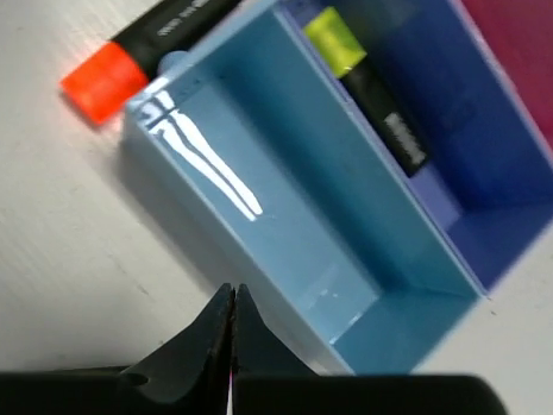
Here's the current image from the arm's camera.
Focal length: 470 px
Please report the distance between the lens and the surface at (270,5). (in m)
Close to 0.186 m.
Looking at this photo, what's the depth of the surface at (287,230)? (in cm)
It's roughly 26.3 cm from the lens.
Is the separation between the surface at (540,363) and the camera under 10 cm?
No.
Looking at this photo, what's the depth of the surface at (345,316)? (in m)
The surface at (345,316) sits about 0.274 m away.
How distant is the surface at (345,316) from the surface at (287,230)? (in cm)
Close to 6.3 cm.
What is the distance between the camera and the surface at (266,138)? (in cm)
About 25.9 cm.
